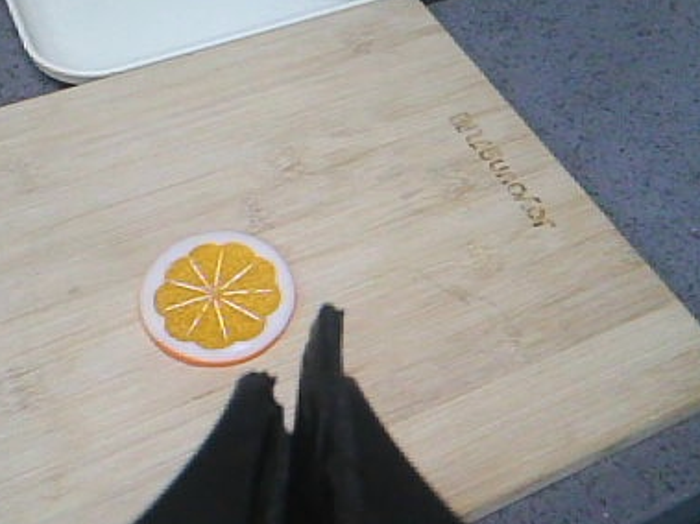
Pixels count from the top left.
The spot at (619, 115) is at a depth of 0.422 m.
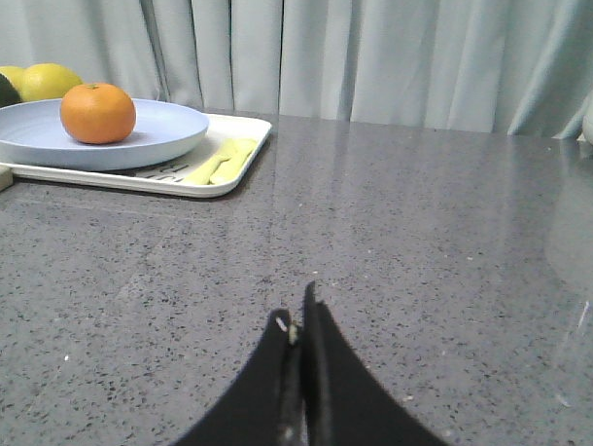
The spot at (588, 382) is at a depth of 0.243 m.
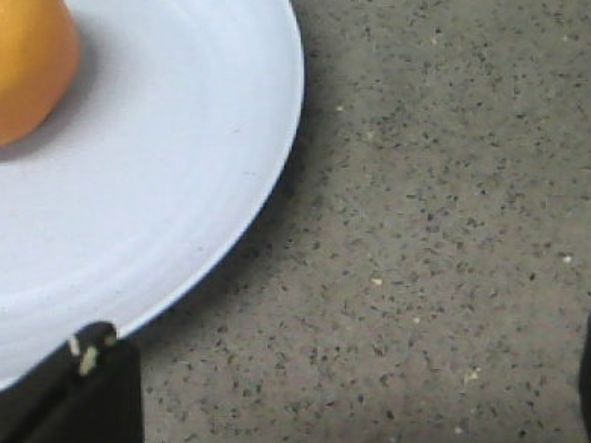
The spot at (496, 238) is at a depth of 0.264 m.
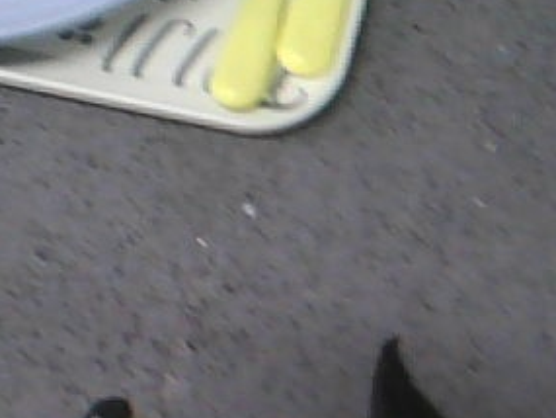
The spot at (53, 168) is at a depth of 0.357 m.
